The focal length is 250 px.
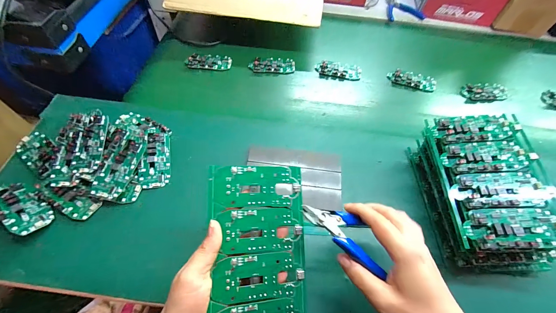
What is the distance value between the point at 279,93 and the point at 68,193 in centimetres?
38.0

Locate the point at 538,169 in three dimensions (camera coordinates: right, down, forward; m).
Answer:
(0.331, 0.016, 0.320)

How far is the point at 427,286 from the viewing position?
22.1cm

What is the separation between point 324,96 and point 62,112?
47.6 cm

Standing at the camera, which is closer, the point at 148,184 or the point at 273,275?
the point at 273,275

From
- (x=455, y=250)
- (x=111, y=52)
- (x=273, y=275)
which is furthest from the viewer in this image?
(x=111, y=52)

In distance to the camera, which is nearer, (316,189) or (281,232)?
(281,232)

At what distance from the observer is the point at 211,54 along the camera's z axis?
0.55m

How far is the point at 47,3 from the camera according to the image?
0.57 m

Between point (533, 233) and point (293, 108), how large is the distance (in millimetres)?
375

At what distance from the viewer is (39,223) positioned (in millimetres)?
325

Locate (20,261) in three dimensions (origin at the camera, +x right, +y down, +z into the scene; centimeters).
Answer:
(-32.2, 13.1, 31.5)

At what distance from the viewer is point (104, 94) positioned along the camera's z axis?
2.044ft

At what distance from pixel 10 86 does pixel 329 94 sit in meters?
0.64

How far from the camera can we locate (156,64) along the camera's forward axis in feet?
1.67

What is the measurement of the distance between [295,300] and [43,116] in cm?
49.9

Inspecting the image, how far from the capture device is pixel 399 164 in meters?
0.42

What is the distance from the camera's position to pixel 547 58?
0.56 metres

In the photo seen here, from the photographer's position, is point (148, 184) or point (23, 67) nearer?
point (148, 184)

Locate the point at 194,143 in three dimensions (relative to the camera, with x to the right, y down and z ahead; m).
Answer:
(-0.138, -0.021, 0.417)

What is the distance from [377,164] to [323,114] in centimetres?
13.5

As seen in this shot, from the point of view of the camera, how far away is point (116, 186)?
0.35m

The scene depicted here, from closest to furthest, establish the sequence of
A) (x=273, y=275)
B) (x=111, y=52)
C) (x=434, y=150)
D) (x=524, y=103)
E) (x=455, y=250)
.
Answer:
(x=273, y=275) → (x=455, y=250) → (x=434, y=150) → (x=524, y=103) → (x=111, y=52)
